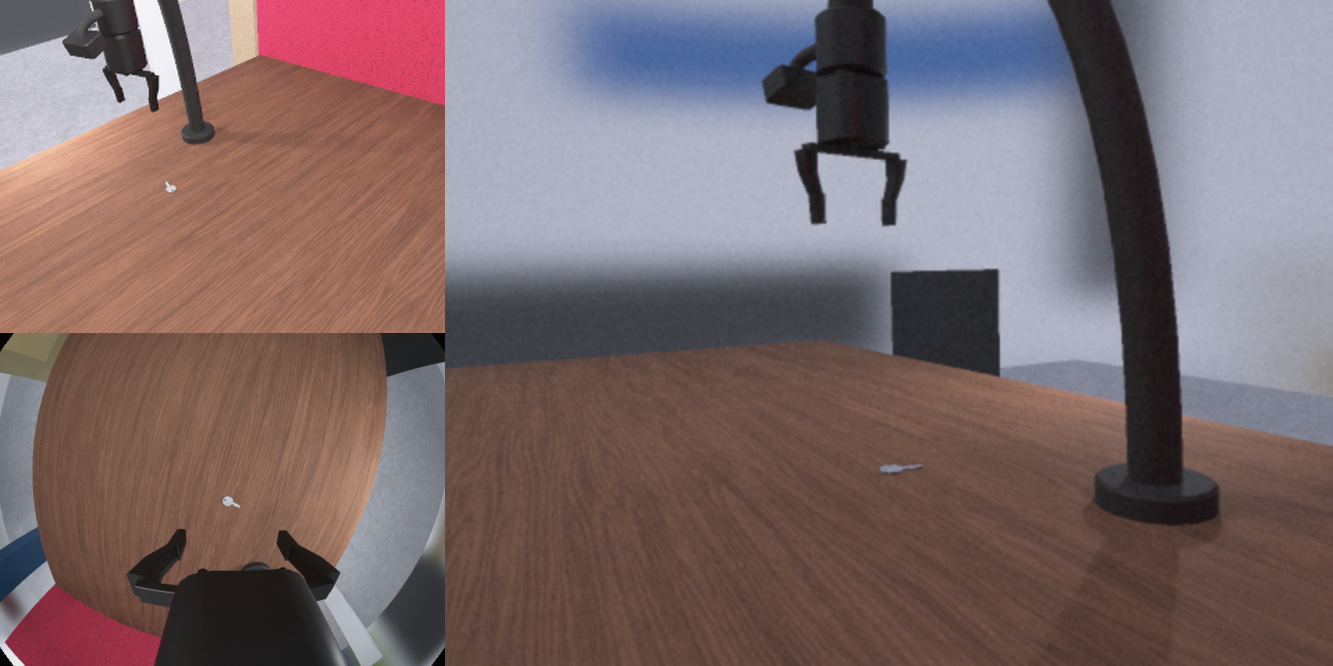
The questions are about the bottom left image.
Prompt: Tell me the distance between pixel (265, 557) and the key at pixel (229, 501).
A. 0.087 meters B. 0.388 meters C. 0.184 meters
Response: C. 0.184 meters

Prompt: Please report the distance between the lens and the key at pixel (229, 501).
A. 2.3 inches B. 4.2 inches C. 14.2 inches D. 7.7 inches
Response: C. 14.2 inches

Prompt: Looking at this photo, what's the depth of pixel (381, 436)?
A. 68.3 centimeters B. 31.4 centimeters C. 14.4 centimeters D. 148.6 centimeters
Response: B. 31.4 centimeters

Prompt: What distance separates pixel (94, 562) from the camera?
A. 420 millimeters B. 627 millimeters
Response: A. 420 millimeters

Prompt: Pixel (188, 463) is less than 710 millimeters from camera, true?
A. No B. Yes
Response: B. Yes

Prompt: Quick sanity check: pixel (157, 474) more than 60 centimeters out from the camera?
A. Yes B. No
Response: B. No

